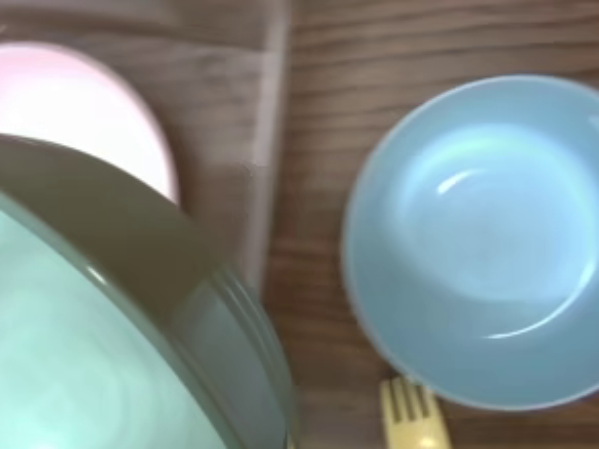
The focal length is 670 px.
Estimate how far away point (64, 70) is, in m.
0.251
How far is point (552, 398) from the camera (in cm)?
24.7
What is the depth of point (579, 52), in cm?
26.7
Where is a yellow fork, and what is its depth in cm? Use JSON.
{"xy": [411, 415], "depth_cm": 29.0}
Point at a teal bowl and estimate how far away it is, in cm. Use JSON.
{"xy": [517, 238], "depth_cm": 27.7}
